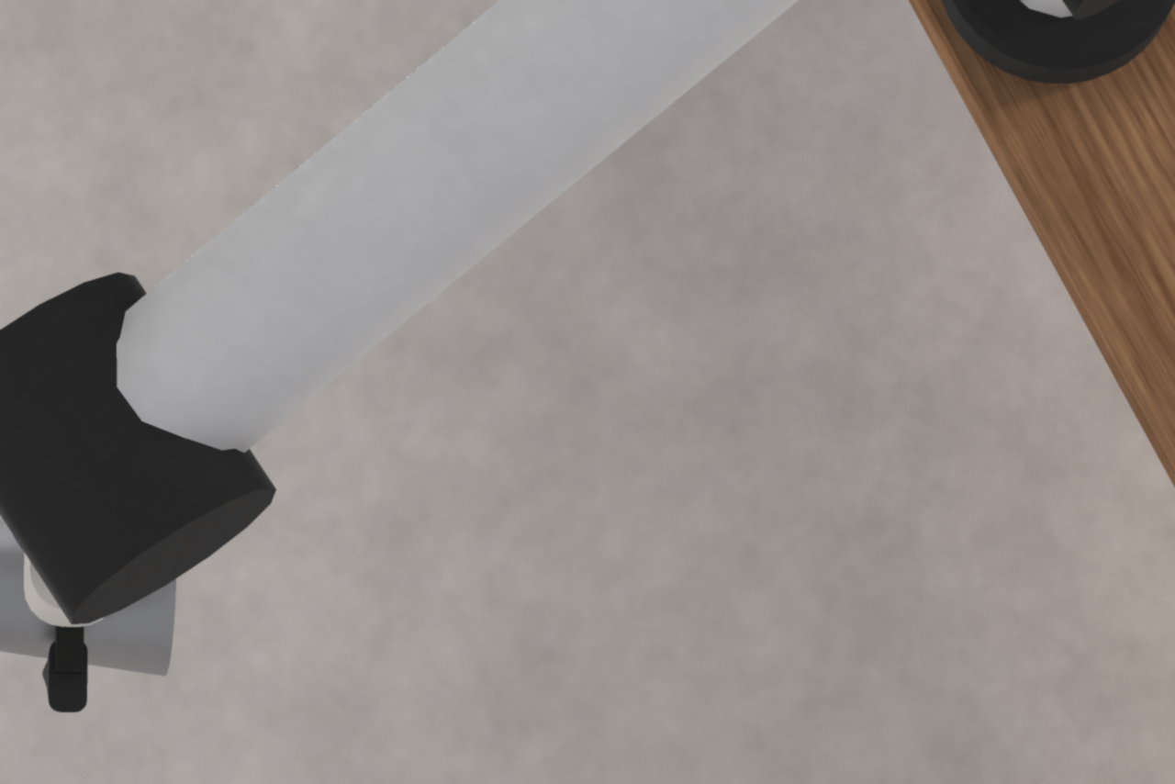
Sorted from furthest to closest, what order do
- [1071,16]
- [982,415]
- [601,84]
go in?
[982,415] → [1071,16] → [601,84]

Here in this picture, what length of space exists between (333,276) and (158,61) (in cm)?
123.5

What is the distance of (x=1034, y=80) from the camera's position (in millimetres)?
1738

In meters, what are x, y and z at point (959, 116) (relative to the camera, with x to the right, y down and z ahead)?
(0.241, -0.178, 2.476)

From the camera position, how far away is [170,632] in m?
1.570

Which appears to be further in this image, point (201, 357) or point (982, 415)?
point (982, 415)

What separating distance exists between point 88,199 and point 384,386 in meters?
0.229

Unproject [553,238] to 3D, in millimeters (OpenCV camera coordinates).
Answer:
(-22, -99, 2468)

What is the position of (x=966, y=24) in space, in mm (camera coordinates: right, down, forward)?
(170, -165, 1720)

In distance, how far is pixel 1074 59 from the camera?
171.0 cm

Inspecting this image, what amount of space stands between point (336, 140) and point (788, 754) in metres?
1.176

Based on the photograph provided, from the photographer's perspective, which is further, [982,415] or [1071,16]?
[982,415]

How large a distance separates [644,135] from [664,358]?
0.482 feet

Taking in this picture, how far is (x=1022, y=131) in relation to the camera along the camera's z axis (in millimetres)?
1740

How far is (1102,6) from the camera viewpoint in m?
1.623

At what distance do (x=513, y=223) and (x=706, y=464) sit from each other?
115.6 centimetres

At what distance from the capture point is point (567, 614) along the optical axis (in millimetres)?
2428

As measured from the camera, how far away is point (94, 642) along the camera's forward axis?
61.96 inches

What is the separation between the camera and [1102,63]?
171.3 cm

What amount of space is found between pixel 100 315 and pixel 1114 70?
0.604 metres

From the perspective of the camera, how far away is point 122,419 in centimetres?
129.6

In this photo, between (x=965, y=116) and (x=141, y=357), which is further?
(x=965, y=116)

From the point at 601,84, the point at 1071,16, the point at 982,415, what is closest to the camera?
the point at 601,84
